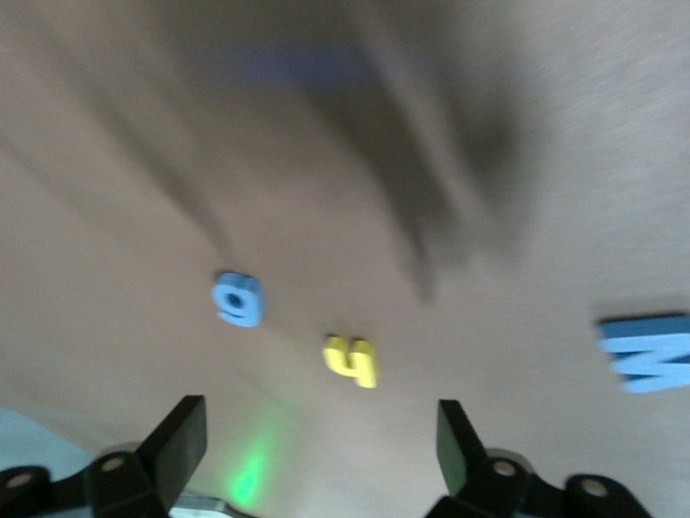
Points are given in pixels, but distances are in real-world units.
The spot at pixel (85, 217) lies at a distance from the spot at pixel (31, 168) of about 3.0cm.
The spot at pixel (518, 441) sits 24.1cm from the camera.
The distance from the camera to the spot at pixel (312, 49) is 11.9cm.
